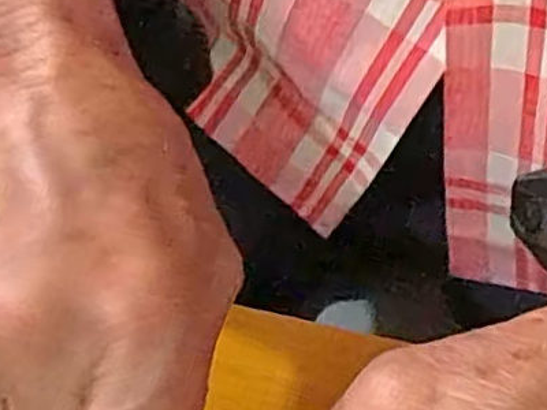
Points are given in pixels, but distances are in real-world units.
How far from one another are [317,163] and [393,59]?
59 millimetres

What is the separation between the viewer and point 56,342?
0.527 feet

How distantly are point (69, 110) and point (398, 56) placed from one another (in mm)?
108

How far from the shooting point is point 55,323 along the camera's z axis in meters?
0.16

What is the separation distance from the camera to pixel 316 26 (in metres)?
0.26

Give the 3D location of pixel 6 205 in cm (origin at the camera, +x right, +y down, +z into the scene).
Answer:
(-5.5, 0.1, 17.2)

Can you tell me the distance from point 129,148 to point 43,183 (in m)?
0.02

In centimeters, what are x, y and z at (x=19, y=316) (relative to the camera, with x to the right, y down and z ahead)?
(-4.9, 2.2, 15.9)

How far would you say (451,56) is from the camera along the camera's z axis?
0.797 ft

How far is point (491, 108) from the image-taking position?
0.25 m

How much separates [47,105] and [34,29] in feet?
0.08

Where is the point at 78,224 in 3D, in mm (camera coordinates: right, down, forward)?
(-40, 4, 169)

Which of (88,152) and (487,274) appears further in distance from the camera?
(487,274)

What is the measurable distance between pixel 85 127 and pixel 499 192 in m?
0.15

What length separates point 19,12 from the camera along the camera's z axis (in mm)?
202

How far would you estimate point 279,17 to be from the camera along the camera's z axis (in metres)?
0.27

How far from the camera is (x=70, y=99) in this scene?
0.19m

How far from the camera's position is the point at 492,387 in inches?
6.51
